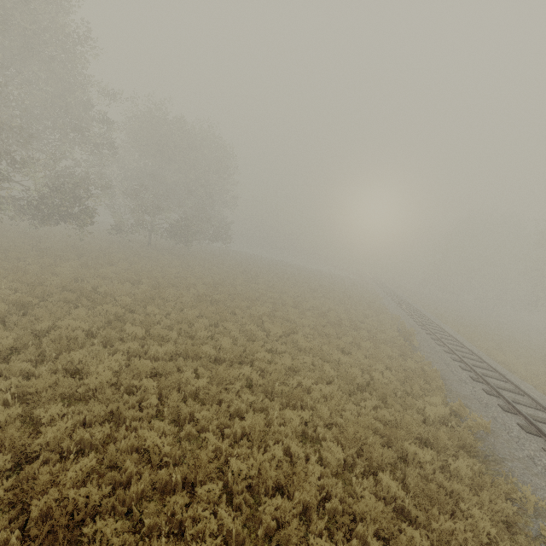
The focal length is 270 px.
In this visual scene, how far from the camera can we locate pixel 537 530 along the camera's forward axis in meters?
5.68

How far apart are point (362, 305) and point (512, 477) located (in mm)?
19828

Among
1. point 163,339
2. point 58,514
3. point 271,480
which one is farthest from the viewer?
point 163,339

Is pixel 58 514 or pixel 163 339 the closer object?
pixel 58 514

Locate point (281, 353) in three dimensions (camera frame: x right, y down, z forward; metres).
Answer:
(0.36, 3.54, 11.98)

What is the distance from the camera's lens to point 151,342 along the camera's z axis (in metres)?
9.66

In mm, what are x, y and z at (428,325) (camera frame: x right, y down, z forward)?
(12975, 4372, 22750)

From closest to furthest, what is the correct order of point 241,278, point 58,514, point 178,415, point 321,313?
1. point 58,514
2. point 178,415
3. point 321,313
4. point 241,278

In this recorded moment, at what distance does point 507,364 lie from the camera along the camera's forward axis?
55.9ft

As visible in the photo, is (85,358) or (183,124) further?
(183,124)

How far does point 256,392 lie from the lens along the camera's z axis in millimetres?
8516

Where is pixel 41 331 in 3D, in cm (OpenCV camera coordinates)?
(-769, 194, 906)

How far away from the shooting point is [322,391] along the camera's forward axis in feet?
29.2

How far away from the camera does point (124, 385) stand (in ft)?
23.8

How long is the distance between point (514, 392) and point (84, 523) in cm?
1565

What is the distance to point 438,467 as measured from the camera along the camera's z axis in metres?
7.14

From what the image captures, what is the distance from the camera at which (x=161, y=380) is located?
7379 millimetres

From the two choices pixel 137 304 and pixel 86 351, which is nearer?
pixel 86 351

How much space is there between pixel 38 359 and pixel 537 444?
14862 millimetres

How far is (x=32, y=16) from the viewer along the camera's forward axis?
44.5ft

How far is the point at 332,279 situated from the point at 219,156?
24227 mm

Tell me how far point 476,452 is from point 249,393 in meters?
6.86
